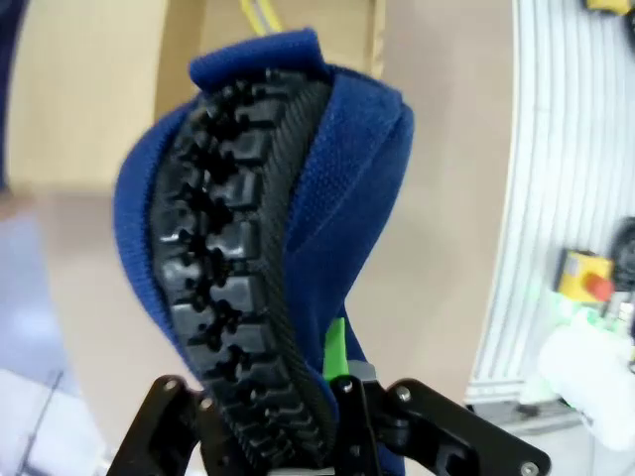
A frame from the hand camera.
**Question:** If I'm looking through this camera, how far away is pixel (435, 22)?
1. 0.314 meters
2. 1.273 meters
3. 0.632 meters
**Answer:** 1. 0.314 meters

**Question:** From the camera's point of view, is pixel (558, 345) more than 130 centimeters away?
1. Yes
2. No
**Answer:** 2. No

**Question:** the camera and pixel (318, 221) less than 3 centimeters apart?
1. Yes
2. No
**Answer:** 2. No

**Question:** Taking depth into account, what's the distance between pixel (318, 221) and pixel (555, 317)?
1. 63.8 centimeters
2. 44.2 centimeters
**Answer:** 1. 63.8 centimeters

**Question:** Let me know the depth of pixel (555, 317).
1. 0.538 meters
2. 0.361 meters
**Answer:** 1. 0.538 meters

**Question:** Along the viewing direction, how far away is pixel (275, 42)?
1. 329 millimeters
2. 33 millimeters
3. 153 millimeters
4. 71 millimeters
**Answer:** 4. 71 millimeters

